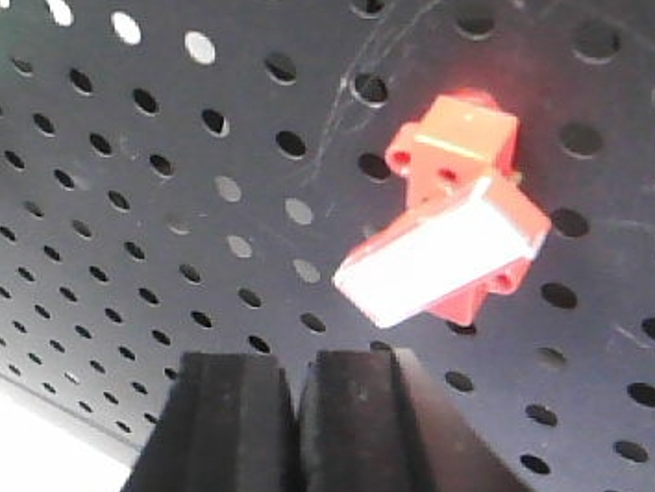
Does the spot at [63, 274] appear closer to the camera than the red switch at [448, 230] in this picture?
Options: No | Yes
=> No
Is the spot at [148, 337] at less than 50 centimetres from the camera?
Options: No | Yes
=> Yes
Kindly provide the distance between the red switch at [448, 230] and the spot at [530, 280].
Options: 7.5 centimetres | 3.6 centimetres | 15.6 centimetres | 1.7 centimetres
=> 3.6 centimetres
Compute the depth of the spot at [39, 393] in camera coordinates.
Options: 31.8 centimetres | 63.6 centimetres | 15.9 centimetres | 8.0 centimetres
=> 31.8 centimetres
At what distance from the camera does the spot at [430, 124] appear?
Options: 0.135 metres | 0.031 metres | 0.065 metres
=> 0.135 metres
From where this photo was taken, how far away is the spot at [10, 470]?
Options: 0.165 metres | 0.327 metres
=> 0.327 metres
